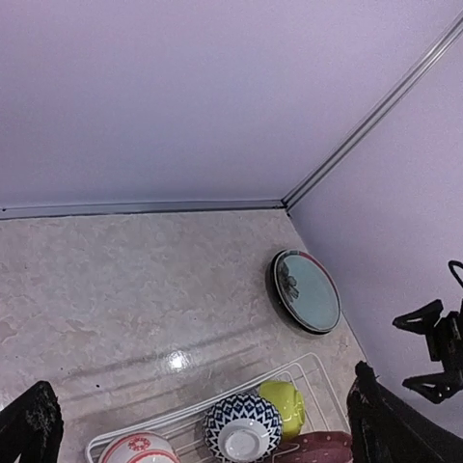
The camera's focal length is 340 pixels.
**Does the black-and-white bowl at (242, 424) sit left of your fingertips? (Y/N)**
N

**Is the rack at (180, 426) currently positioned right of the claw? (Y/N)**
N

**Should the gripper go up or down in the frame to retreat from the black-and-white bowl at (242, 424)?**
Up

